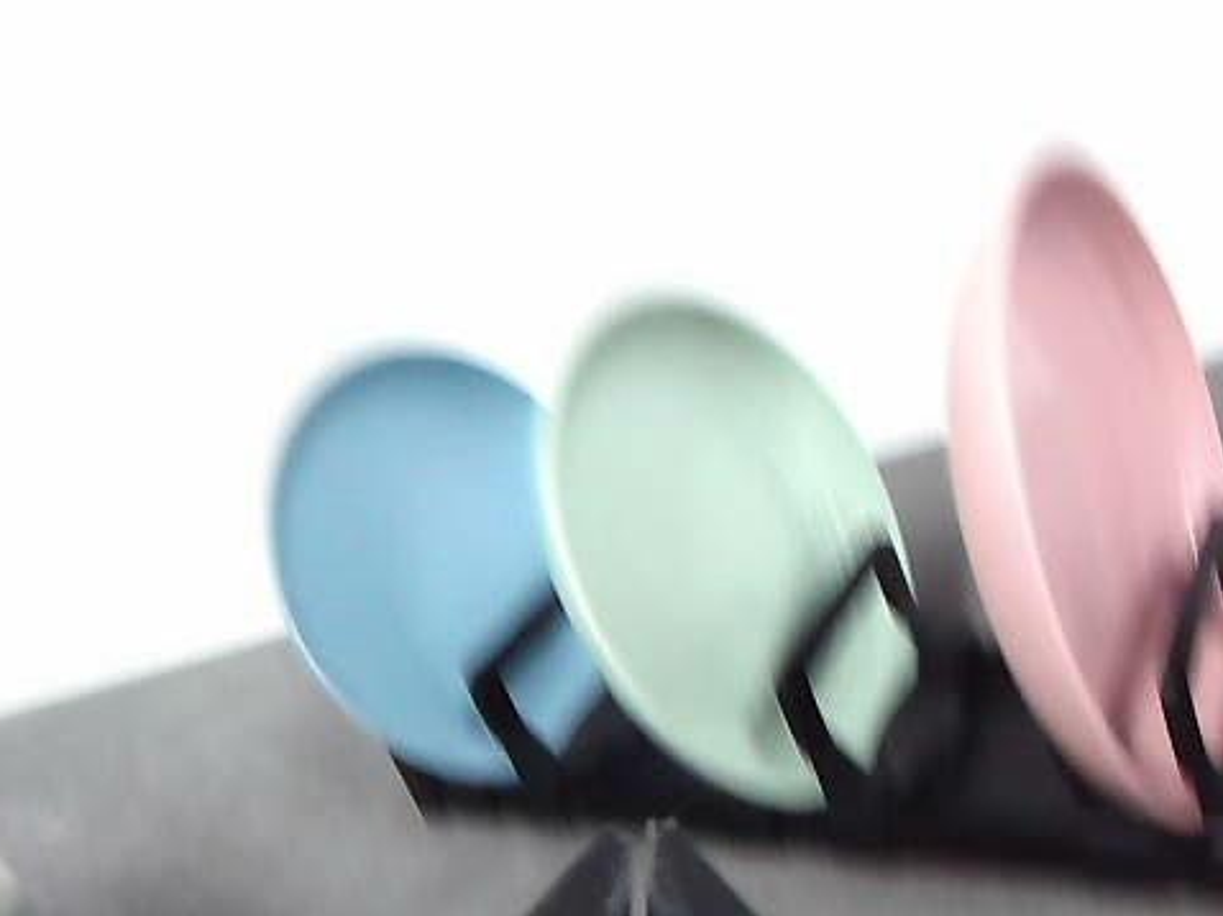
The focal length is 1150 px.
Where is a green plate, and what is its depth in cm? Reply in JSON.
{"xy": [717, 500], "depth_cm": 47.5}
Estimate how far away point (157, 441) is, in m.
0.810
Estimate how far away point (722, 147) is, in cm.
66.9
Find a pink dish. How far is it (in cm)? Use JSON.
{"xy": [1086, 451], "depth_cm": 39.7}
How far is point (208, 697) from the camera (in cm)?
79.1
